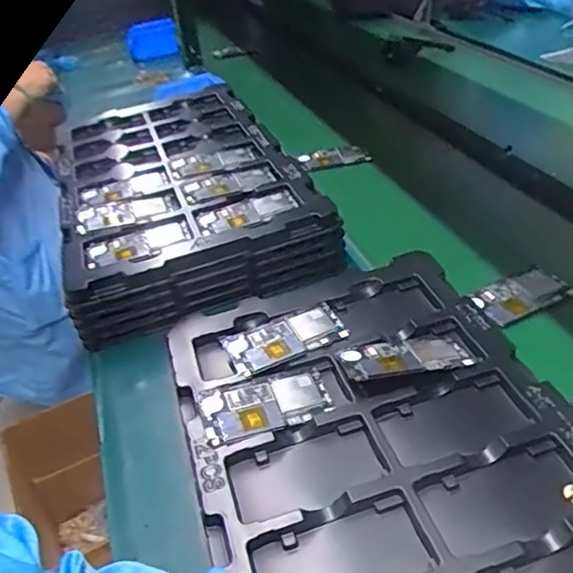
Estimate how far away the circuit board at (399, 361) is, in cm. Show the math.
Edge pixels: (341, 365), (467, 348)
Physical size ≈ 12.7 cm
Apparent size = √((467 - 341)² + (365 - 348)²) = 127 px
Focal length ≈ 590 px
Depth = focal length × physical size / apparent size = 590 × 12.7 / 127 = 59.0 cm
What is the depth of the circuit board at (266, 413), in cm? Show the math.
Edge pixels: (202, 422), (325, 387)
Physical size ≈ 12.3 cm
Apparent size = √((325 - 202)² + (422 - 387)²) = 128 px
Depth = focal length × physical size / apparent size = 590 × 12.3 / 128 = 56.7 cm
